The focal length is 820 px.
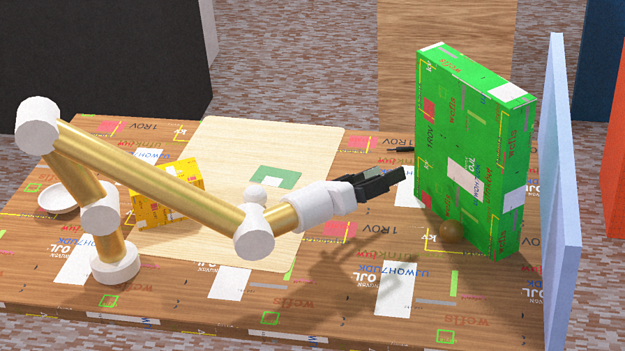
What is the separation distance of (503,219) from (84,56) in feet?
6.54

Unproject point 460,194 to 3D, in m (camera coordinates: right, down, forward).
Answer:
(0.237, 0.031, 1.322)

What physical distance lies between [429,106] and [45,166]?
76.5 centimetres

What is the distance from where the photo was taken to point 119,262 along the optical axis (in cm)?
130.8

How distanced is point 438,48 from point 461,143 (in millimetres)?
154

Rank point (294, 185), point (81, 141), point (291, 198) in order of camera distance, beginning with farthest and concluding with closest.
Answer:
1. point (294, 185)
2. point (291, 198)
3. point (81, 141)

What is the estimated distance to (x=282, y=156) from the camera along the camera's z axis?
1.57 m

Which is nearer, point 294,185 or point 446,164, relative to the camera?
point 446,164

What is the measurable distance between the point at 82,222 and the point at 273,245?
0.29 meters

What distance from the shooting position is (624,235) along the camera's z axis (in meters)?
2.46

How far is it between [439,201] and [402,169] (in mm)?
106

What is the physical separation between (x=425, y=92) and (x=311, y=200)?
25.6 centimetres

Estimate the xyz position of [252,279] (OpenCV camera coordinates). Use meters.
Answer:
(-0.095, 0.166, 1.308)

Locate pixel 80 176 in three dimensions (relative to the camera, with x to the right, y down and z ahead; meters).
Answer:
(-0.339, 0.002, 1.205)

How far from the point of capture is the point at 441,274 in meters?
1.29

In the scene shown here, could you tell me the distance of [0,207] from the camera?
2.79 meters

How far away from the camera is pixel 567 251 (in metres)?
1.01

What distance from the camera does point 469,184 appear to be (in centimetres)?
128.9

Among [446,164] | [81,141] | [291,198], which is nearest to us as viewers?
[81,141]

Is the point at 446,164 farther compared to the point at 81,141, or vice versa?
the point at 446,164

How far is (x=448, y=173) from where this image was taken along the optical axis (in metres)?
1.33

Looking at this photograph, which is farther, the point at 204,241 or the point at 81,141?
the point at 204,241

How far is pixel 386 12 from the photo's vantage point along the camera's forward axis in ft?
8.22
